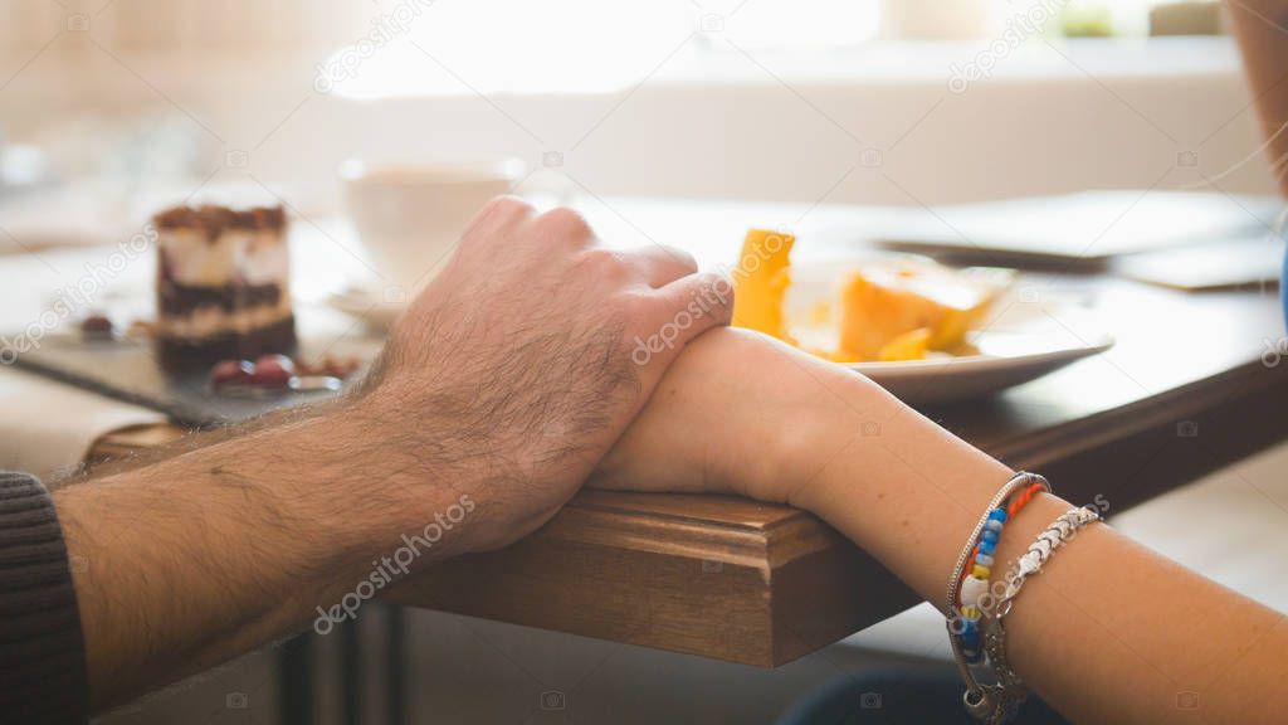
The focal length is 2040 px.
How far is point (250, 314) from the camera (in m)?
1.066
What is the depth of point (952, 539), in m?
0.749
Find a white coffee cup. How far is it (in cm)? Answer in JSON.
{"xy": [418, 212], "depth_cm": 115.9}
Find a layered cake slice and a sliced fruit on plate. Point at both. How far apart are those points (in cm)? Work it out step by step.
Layered cake slice: at (222, 286), depth ~ 107.0 cm
Sliced fruit on plate: at (762, 282), depth ~ 93.2 cm
Offset across the image ~ 27.6 cm
Depth offset = 107.0 - 93.2 = 13.8 cm
Total distance = sqrt(offset across the image**2 + depth offset**2) = sqrt(27.6**2 + 13.8**2) = 30.9 cm
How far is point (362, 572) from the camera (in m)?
0.770
